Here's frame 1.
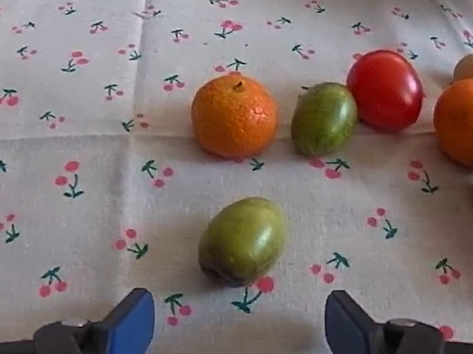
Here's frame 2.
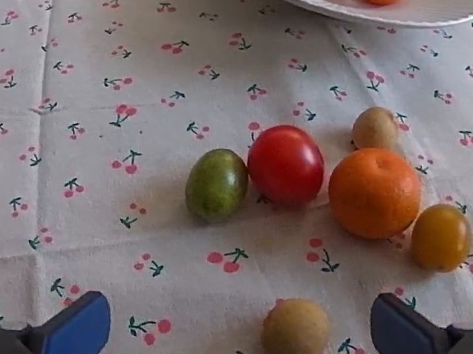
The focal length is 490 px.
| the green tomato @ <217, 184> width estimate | 0.03 m |
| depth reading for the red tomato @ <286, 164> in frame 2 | 0.22 m |
